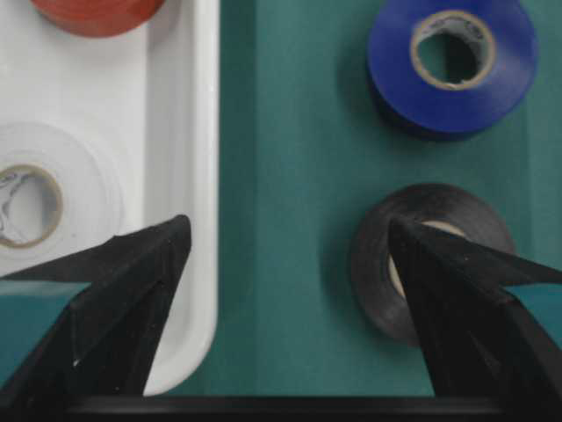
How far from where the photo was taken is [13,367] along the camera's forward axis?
8.4 centimetres

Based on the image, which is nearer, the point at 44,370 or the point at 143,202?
the point at 44,370

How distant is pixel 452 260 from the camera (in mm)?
119

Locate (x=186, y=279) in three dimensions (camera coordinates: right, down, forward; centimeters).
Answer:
(-3.4, 2.9, 22.2)

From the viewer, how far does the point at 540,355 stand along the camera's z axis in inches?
3.40

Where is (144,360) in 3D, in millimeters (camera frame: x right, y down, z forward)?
(-30, 36, 131)

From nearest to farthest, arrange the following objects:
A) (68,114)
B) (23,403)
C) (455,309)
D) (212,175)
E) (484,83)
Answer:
(23,403) → (455,309) → (212,175) → (484,83) → (68,114)

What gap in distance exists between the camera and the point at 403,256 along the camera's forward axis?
149 mm

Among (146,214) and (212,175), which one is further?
(146,214)

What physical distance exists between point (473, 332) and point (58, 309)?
0.08 m

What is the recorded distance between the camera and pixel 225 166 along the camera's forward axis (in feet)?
0.87

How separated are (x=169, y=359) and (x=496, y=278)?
0.465 feet

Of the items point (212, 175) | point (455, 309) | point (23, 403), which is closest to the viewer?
point (23, 403)

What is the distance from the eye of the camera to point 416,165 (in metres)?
0.26

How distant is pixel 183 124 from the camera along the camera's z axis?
0.26 metres

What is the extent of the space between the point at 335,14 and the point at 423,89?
0.06 meters

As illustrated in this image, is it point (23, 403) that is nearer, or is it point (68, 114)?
point (23, 403)

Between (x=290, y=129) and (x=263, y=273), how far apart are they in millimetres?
70

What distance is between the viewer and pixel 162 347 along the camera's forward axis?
249mm

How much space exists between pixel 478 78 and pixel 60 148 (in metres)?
0.20

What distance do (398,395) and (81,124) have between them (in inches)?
7.71

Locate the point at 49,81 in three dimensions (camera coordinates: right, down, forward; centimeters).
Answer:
(-10.9, -6.2, 27.3)

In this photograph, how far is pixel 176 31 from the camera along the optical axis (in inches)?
10.80
